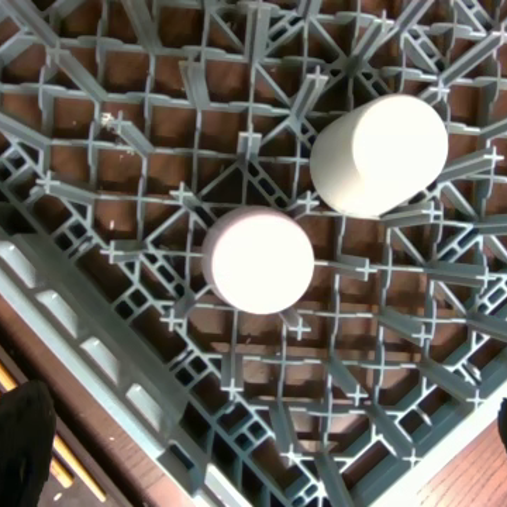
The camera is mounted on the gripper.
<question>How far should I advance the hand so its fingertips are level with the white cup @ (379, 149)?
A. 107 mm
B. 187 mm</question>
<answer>B</answer>
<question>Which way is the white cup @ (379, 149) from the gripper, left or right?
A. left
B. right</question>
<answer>B</answer>
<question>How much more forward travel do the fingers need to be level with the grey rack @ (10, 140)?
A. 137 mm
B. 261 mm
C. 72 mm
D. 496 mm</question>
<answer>B</answer>
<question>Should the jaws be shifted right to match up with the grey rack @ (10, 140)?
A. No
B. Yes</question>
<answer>A</answer>
